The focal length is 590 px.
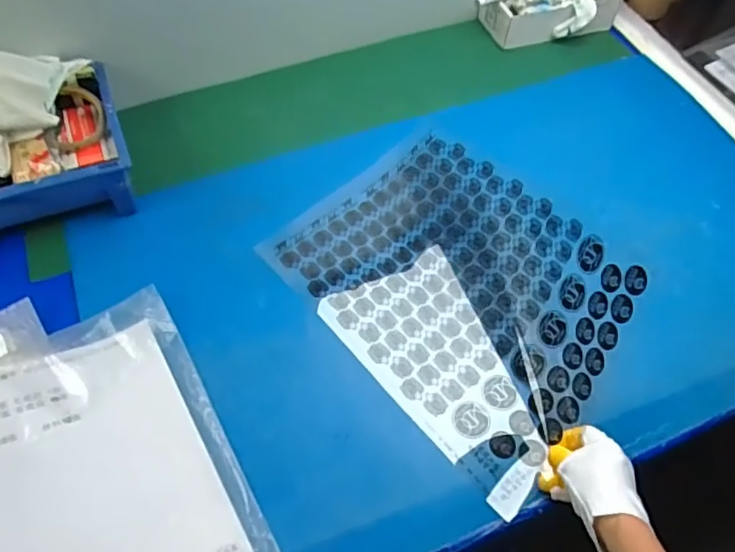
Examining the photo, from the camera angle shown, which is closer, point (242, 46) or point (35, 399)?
point (35, 399)

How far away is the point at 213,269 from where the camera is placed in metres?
0.72

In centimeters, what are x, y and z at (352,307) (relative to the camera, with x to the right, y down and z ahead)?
(-1.8, 3.7, 69.4)

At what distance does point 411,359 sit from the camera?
0.66 metres

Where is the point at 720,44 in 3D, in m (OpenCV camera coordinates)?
(0.598, -0.393, 0.995)

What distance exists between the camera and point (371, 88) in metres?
0.97

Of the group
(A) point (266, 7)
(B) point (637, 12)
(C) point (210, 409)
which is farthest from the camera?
(A) point (266, 7)

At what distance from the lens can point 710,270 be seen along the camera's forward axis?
0.75 m

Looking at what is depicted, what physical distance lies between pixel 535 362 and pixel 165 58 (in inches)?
31.26

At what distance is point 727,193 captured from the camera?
813 millimetres

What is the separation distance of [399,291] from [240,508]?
0.974 ft

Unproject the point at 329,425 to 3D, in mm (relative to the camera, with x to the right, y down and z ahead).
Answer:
(-40, 156, 617)

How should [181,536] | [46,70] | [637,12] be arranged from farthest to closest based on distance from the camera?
[637,12] → [46,70] → [181,536]

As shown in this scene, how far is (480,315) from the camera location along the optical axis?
2.254 ft

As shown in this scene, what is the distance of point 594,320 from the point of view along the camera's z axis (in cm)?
58.0

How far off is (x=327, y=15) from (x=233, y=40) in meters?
0.20

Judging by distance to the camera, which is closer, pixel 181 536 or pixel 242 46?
pixel 181 536

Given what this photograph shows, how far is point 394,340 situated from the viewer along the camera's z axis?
67.6cm

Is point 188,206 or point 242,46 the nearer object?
point 188,206

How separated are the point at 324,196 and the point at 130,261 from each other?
26.1cm

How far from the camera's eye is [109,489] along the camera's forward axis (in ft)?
1.86

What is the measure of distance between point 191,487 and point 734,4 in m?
1.29

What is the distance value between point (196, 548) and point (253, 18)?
0.92 m
